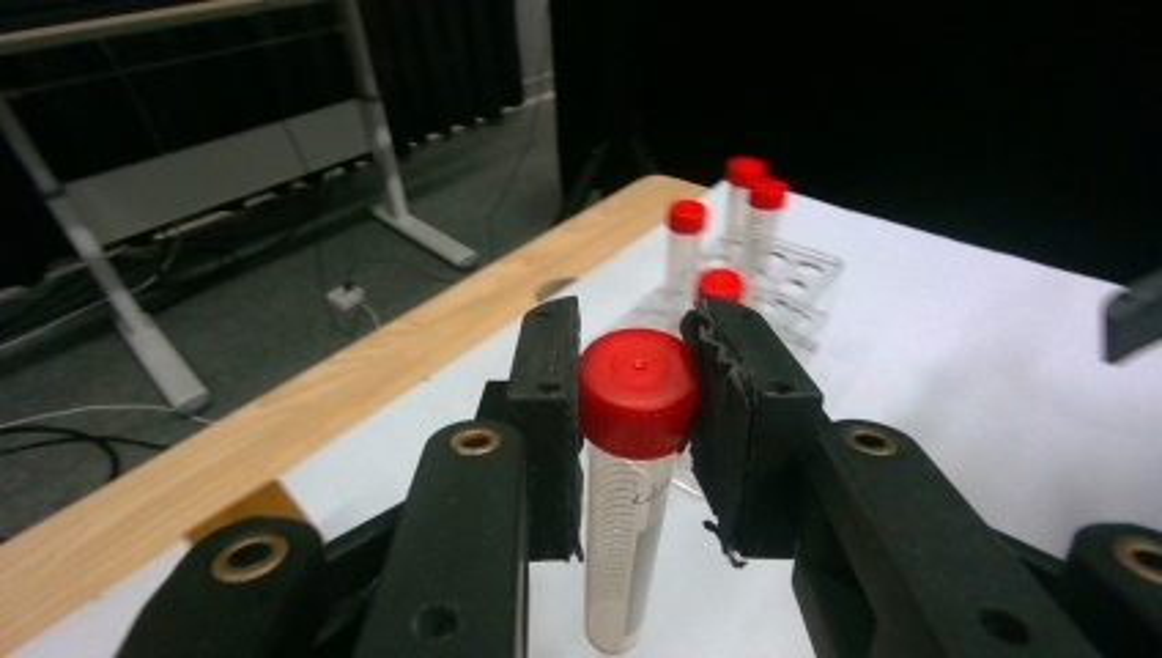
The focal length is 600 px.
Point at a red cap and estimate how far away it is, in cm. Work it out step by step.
Position in the image: (639, 385)
Edges: (638, 330), (638, 459)
Apparent size = 459 - 330 = 129 px
Physical size ≈ 1.9 cm
Distance from the camera = focal length × physical size / apparent size = 600 × 1.9 / 129 = 8.8 cm
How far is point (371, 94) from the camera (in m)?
1.603
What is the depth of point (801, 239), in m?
0.526
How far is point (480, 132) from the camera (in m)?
2.500
